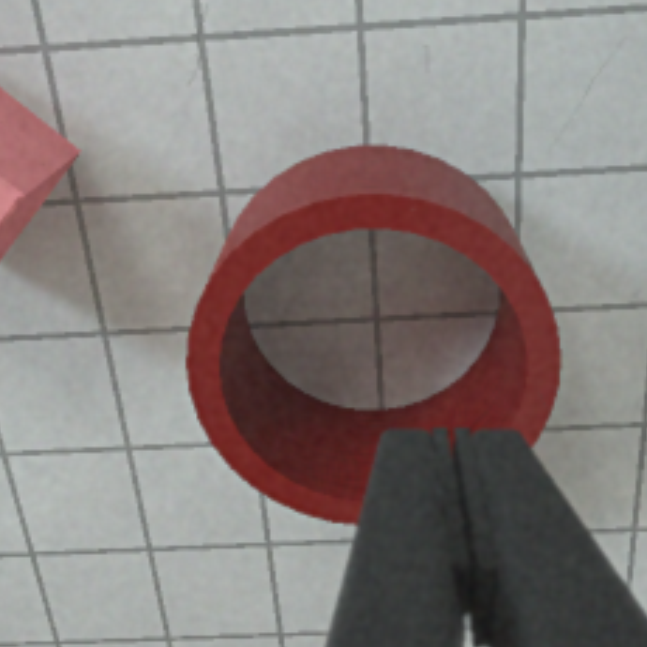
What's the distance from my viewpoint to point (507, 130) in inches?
about 9 inches
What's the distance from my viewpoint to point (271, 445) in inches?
about 9 inches
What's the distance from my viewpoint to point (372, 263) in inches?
about 10 inches
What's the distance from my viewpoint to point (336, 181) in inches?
about 8 inches
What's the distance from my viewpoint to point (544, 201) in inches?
about 9 inches
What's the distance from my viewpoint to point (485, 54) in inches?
about 9 inches
